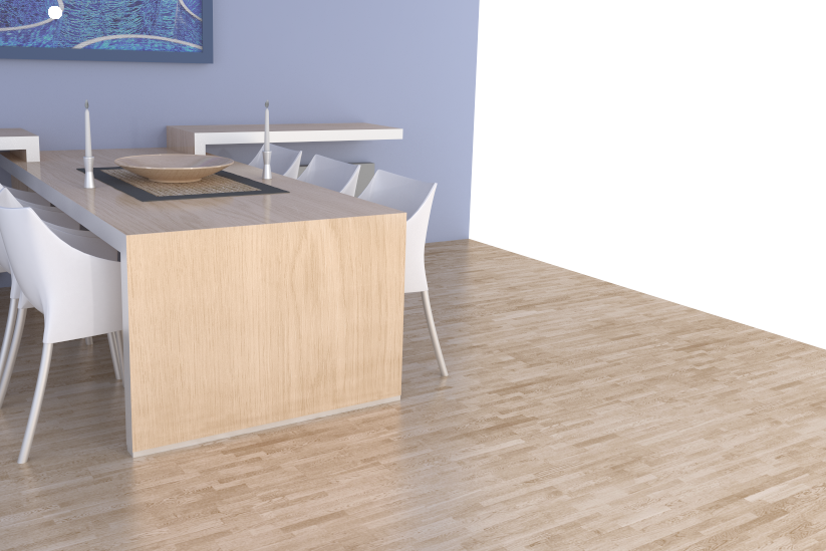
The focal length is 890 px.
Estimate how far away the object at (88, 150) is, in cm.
350.5
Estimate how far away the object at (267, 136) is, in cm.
392.0
